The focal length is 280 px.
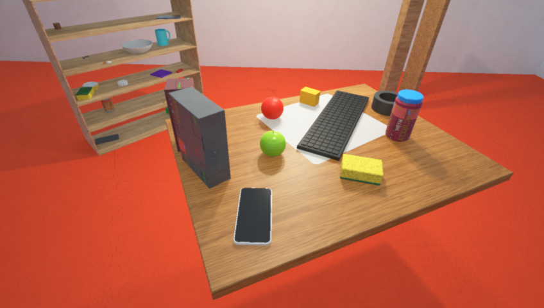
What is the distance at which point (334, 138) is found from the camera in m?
0.858

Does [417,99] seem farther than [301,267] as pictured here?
No

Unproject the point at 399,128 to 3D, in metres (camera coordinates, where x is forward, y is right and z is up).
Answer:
(0.852, 0.384, 0.076)

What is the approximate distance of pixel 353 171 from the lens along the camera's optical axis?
28.14 inches

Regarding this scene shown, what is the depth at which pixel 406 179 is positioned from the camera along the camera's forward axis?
2.442 feet

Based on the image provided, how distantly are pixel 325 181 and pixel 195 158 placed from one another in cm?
33.3

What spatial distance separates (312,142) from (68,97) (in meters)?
1.625

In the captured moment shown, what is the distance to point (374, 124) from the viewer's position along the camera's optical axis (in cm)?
96.2

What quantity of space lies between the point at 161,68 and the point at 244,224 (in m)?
1.827

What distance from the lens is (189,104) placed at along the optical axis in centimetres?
62.5

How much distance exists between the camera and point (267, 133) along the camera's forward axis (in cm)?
78.6

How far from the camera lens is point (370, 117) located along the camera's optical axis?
3.279 feet

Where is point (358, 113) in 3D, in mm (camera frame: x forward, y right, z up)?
(991, 305, 141)

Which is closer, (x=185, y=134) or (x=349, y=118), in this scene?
(x=185, y=134)

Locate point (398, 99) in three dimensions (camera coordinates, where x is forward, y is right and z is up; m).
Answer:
(0.828, 0.370, 0.159)

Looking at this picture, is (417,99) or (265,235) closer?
(265,235)

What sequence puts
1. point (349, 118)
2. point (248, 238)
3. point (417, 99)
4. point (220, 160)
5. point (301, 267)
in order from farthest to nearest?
point (301, 267) > point (349, 118) > point (417, 99) > point (220, 160) > point (248, 238)

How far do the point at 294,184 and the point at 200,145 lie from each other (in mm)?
253

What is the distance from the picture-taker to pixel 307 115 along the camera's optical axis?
1.001m

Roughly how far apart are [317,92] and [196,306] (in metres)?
0.934

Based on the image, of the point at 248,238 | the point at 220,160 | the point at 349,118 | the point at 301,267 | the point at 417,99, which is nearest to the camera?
the point at 248,238

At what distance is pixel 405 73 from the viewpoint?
2.570m

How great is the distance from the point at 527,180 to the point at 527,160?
24.6 cm
